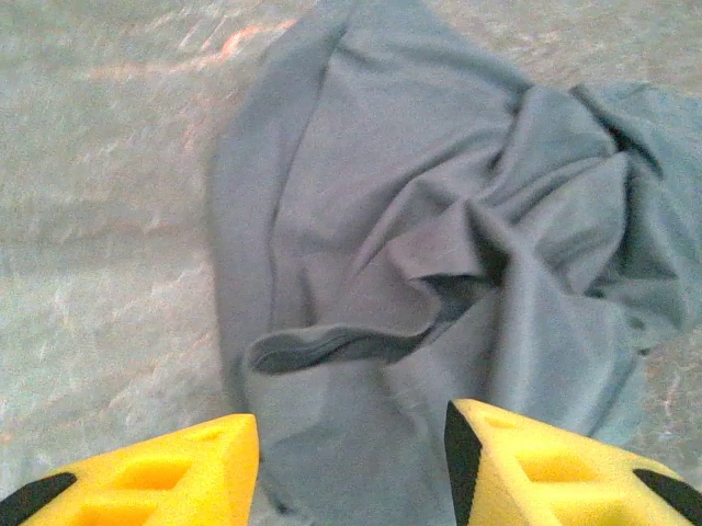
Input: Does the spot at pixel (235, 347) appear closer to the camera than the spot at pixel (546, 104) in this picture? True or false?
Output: true
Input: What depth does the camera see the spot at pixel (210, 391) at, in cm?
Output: About 22.8 cm.
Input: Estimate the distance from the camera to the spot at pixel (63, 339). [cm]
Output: It's 21.3 cm away.
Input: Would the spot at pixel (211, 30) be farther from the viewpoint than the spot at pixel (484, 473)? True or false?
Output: true
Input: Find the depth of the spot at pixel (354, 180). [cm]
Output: The depth is 29.4 cm.
